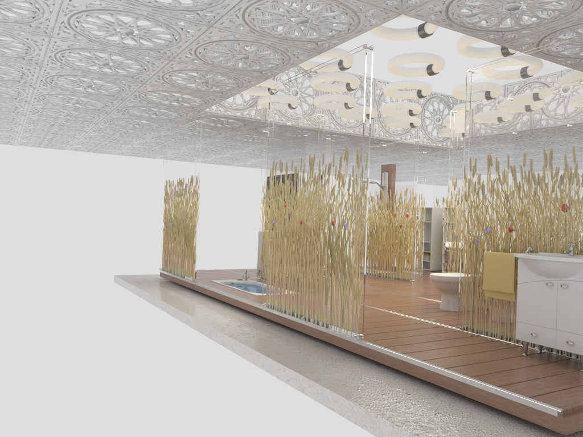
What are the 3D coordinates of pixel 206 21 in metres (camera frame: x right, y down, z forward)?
(-0.76, -1.77, 4.54)

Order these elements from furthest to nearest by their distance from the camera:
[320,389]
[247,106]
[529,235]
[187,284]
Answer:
[247,106]
[187,284]
[529,235]
[320,389]

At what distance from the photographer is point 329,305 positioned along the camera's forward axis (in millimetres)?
4780

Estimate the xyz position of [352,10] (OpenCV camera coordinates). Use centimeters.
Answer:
(50, -173, 420)

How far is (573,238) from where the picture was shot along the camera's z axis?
13.3 feet

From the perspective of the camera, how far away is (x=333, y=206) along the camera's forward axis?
15.7 ft

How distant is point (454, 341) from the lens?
4.51 meters

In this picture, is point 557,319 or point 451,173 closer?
point 557,319

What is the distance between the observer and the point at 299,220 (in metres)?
5.30

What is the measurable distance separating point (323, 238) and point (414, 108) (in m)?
4.55

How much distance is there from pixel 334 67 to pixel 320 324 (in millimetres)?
2485

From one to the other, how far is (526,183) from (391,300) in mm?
2882

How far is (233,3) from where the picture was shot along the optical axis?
4.15m

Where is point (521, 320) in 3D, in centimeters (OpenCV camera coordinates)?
(186, 83, 409)

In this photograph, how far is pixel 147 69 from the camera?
6.10 meters

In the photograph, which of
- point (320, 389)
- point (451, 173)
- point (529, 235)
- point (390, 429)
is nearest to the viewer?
point (390, 429)

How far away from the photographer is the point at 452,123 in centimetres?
678

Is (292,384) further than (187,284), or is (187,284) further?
(187,284)

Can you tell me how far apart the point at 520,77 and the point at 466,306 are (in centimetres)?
219

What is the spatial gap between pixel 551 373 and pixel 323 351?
1.88 m

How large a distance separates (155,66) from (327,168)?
8.46ft

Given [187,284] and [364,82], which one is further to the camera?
[187,284]

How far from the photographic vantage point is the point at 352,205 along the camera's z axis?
178 inches
